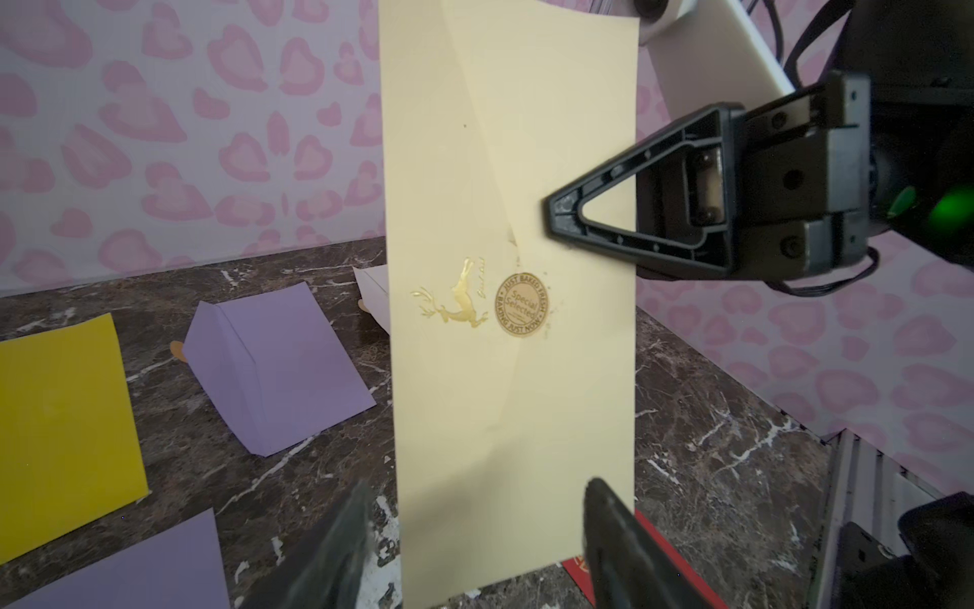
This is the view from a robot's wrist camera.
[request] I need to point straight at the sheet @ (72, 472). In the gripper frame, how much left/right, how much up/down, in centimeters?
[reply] Left by 31.8 cm, then down by 14.4 cm
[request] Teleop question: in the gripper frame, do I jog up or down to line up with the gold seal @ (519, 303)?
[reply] Up
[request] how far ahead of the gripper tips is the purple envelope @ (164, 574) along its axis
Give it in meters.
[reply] Around 0.072 m
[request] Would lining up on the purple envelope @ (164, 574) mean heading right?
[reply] No
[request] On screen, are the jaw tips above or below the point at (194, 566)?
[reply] Above
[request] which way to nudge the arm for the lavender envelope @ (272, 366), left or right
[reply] Left
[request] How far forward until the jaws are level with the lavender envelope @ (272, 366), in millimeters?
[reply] Around 247 mm
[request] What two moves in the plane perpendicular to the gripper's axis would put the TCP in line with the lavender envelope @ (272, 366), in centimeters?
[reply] Left by 22.7 cm, then down by 14.2 cm
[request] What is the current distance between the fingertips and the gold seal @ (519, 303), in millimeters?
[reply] Around 65 mm
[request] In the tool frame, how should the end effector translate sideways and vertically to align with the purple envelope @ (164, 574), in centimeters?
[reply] Left by 22.2 cm, then down by 18.2 cm
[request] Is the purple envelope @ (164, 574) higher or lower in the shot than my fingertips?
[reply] Lower
